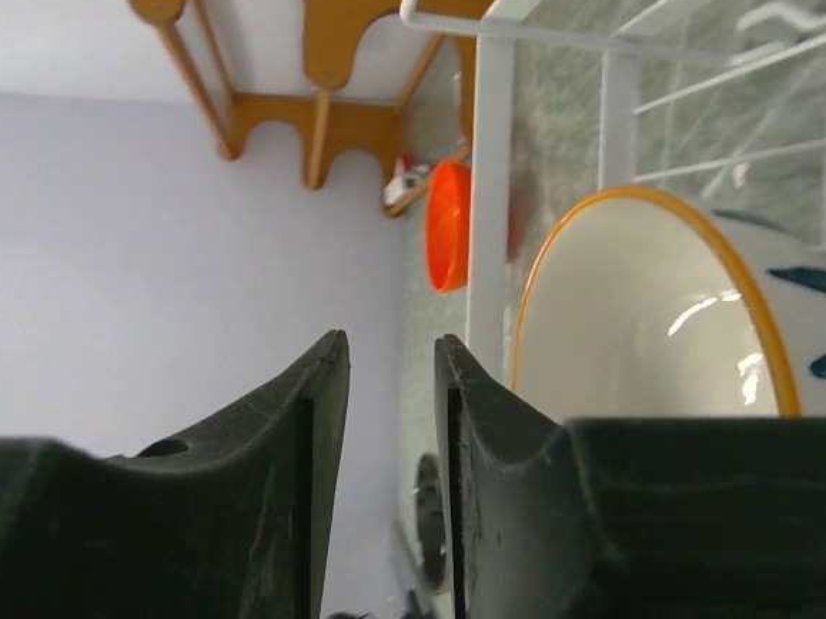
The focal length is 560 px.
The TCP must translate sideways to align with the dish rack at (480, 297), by 2.8 centimeters right.
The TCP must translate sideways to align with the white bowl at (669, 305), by 7.2 centimeters right.
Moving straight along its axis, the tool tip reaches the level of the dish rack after 4.5 centimeters.
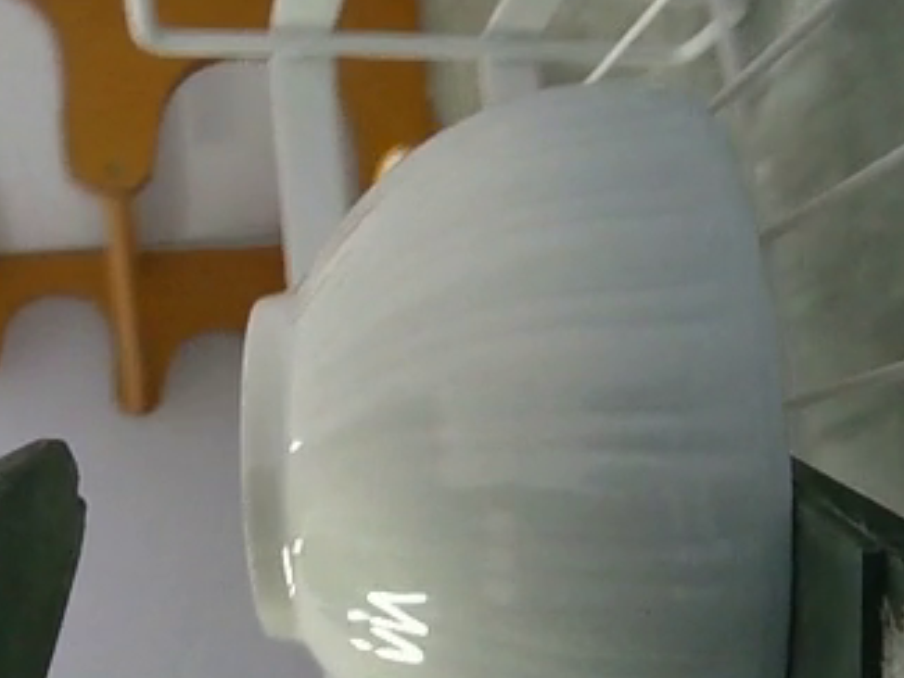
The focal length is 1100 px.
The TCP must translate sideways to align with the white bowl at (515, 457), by 1.1 centimeters right.
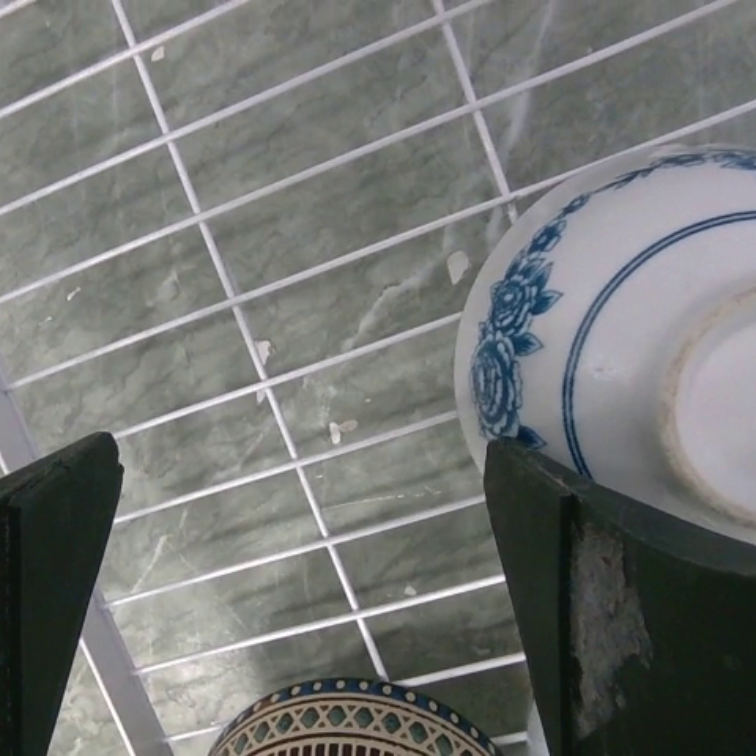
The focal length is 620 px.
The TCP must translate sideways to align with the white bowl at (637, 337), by 6.2 centimeters right.
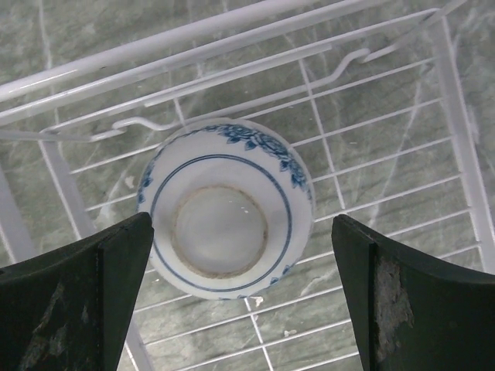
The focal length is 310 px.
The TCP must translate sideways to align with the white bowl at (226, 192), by 1.0 centimeters left.
